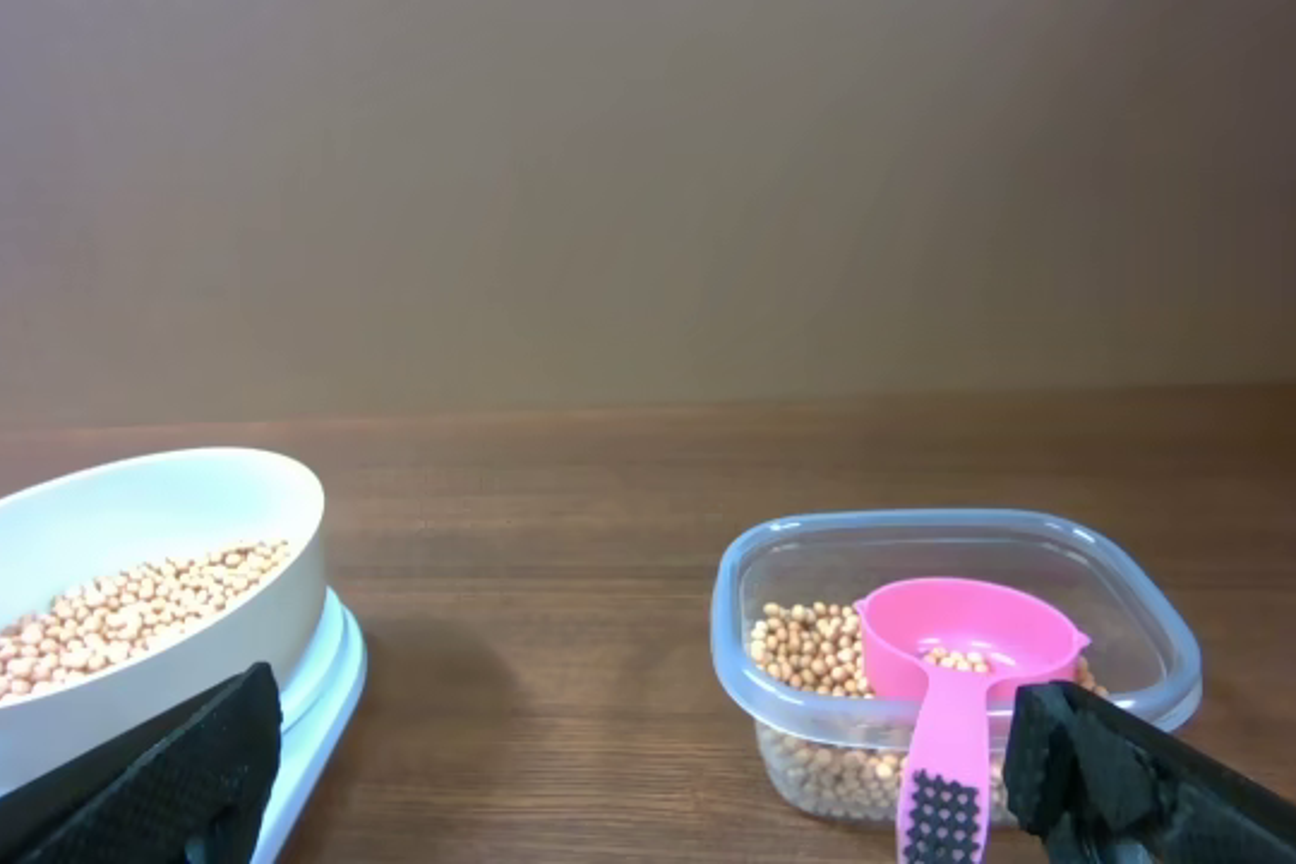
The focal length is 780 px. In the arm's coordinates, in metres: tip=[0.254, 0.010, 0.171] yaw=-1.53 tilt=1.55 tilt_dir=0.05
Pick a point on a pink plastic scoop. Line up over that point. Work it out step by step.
Pink plastic scoop: pixel (966, 615)
Spot straight below the gripper: below the picture
Error right in the picture ≈ 0.112 m
Error up in the picture ≈ 0.176 m
Picture right, in the arm's axes = (cos(yaw), sin(yaw)) = (cos(-1.53), sin(-1.53)) = (0.041, -0.999)
Picture up, in the arm's axes = (-sin(yaw), cos(yaw)) = (0.999, 0.041)
Move = error right × picture right + error up × picture up = 0.112 × (0.041, -0.999) + 0.176 × (0.999, 0.041) = (0.180, -0.105) m
New position = tip + move = (0.254, 0.010) + (0.180, -0.105) = (0.434, -0.095) m
Distance to move = √(0.180² + (-0.105)²) = 0.208 m
Lined up before moving (within 0.02 m)? 0.208 ≥ 0.02, so no
